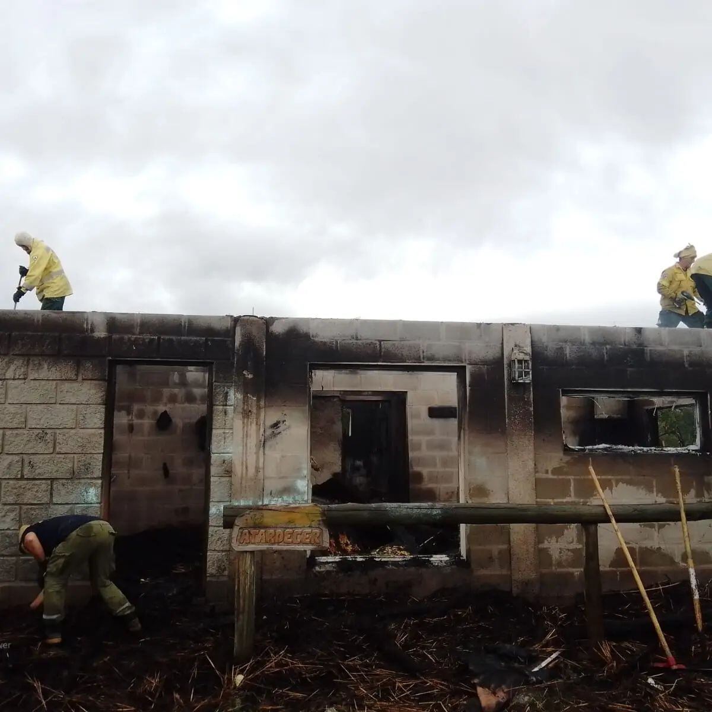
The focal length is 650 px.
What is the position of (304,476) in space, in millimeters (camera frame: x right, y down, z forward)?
(-479, 1127, 6094)

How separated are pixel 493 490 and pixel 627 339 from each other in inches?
82.3

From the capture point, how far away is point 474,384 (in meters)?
6.43

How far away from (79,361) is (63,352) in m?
0.17

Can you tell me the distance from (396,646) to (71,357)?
382cm

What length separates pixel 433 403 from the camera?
10.7 meters

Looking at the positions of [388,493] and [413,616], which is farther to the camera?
[388,493]

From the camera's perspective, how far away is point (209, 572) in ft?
19.2

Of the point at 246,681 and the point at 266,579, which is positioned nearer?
the point at 246,681

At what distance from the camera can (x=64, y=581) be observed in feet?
17.1

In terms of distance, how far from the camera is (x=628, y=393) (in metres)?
6.67

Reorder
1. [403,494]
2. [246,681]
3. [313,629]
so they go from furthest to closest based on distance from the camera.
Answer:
[403,494], [313,629], [246,681]

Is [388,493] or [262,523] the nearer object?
[262,523]

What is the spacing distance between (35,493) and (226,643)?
7.56ft

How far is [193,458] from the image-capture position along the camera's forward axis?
370 inches

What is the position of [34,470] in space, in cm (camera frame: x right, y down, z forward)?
(-290, 103, 589)

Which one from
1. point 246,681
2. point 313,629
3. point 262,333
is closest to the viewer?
point 246,681

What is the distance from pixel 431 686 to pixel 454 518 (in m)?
1.11

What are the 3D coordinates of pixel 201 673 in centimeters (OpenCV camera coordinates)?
(-107, 220, 453)

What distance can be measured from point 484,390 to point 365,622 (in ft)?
8.00

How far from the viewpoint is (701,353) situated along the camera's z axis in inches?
266

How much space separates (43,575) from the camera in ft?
17.2

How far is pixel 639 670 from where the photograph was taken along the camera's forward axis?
450 centimetres
